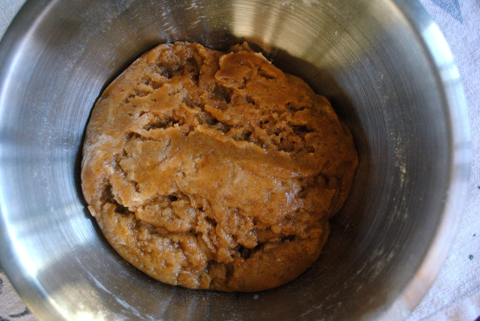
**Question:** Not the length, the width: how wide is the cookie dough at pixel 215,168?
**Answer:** 14.5 cm

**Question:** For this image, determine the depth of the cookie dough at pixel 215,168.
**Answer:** 20.7 cm

